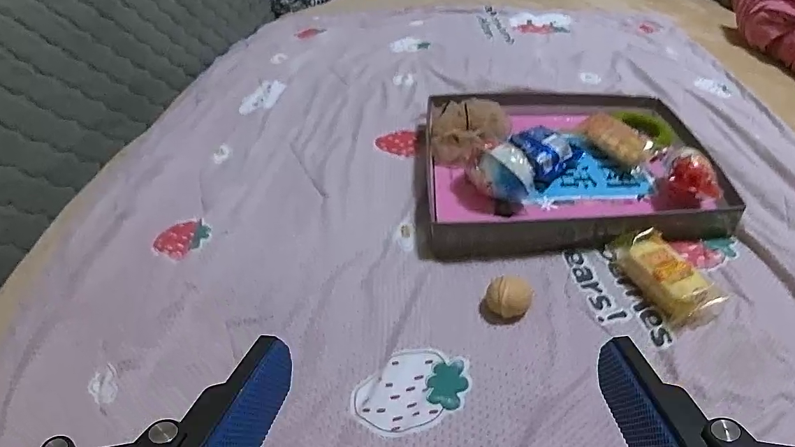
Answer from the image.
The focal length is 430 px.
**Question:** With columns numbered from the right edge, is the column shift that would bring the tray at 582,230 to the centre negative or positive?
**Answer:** positive

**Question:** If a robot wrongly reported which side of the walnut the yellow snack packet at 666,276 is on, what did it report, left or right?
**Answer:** left

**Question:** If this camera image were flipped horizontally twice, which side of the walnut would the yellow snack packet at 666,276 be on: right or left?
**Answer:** right

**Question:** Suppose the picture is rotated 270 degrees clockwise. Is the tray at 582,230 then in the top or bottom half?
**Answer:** top

